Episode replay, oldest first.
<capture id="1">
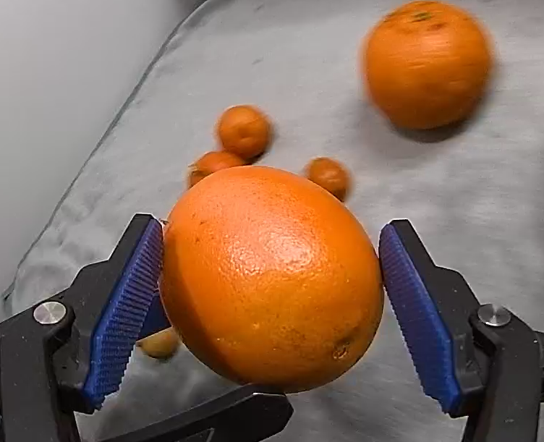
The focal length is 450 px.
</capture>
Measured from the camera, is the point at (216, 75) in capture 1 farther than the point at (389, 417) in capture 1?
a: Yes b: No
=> a
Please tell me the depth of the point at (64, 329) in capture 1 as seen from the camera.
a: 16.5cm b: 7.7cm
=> b
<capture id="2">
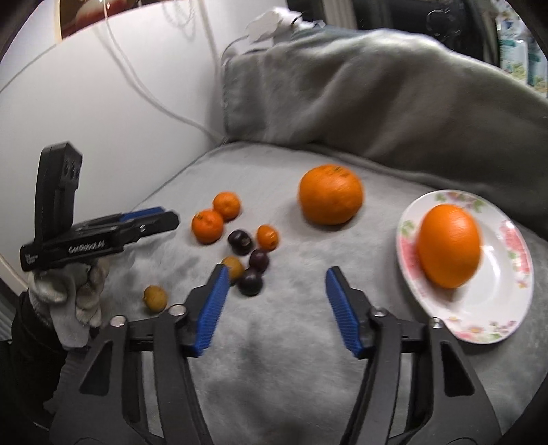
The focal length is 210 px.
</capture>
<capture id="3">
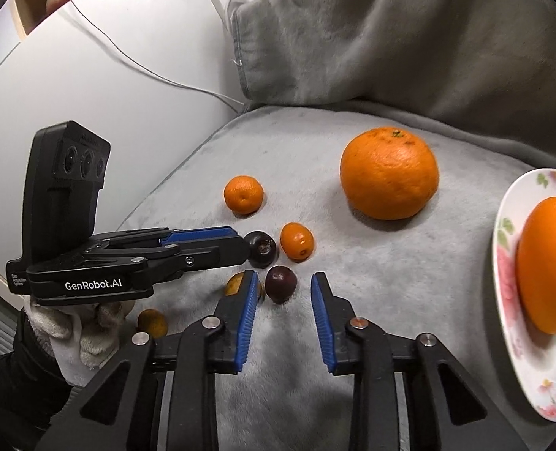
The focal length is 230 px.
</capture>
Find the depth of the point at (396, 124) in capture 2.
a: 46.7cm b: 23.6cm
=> b
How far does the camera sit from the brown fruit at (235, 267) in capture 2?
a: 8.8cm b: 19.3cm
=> b
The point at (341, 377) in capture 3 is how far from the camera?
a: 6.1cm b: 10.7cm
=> b
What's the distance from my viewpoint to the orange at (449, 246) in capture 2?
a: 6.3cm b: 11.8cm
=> b
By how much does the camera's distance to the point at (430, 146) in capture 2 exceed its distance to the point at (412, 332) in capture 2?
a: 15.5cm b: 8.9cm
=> a
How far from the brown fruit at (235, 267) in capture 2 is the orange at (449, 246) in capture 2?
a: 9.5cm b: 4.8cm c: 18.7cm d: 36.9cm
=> c
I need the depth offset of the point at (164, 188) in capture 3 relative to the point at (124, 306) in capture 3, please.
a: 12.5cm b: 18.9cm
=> b
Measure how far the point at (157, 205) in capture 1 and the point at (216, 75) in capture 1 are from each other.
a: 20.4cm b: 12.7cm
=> b
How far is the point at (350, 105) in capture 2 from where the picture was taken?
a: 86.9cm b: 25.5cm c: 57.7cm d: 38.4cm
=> b
